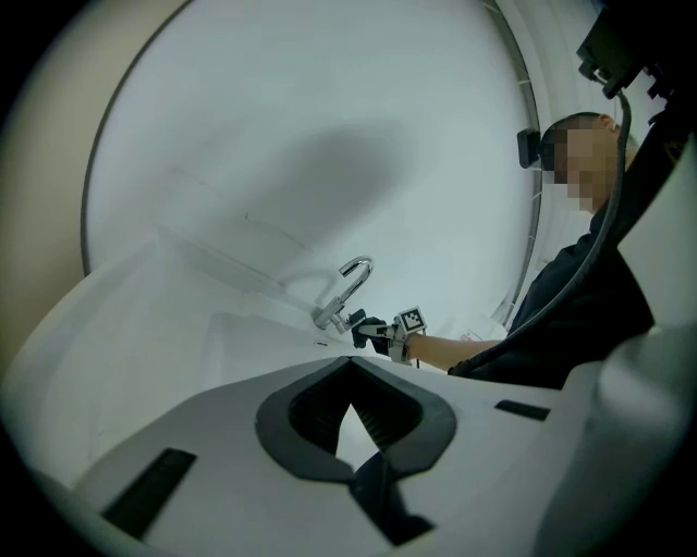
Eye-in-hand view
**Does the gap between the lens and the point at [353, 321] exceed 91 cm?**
no

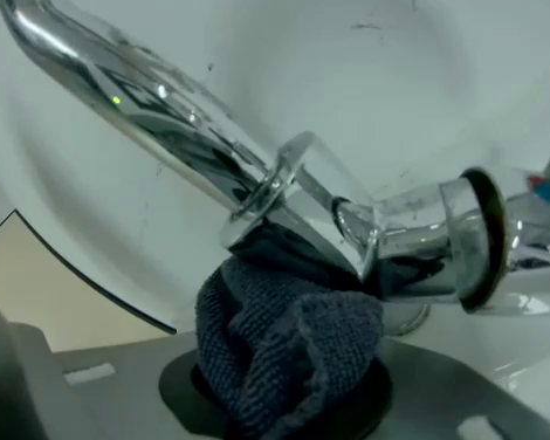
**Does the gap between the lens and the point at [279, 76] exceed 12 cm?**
no

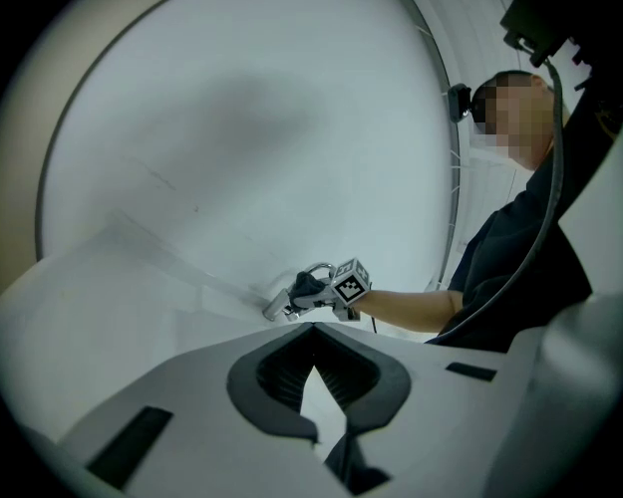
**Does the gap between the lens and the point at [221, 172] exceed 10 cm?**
yes

